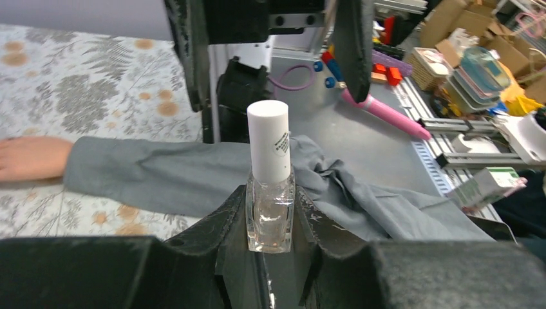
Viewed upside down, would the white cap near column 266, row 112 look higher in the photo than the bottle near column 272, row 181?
No
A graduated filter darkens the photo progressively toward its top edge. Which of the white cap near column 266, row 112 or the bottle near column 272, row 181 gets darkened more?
The white cap
